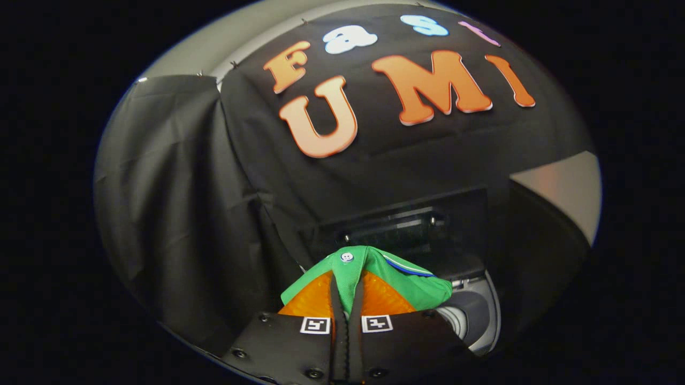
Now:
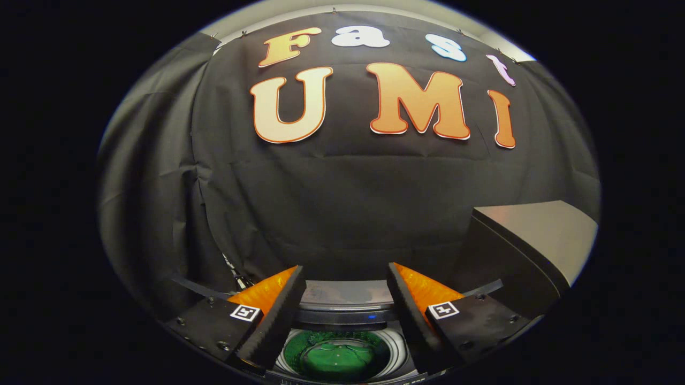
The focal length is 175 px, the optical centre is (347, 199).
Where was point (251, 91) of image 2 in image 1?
[281, 116]
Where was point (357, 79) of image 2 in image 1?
[369, 80]
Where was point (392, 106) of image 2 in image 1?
[411, 96]
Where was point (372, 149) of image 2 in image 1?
[410, 140]
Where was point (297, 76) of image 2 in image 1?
[316, 92]
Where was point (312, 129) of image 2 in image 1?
[351, 136]
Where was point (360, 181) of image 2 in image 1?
[410, 171]
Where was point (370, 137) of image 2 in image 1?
[404, 129]
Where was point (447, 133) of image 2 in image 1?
[470, 107]
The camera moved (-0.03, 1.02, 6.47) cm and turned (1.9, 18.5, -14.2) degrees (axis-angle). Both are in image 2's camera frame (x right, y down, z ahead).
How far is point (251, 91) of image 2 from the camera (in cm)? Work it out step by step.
In image 1: (281, 116)
Lens distortion: too large to triangulate
Depth by eye ≈ 51.2 cm
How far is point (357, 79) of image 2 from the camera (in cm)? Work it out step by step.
In image 1: (369, 80)
Lens distortion: too large to triangulate
Depth by eye ≈ 47.7 cm
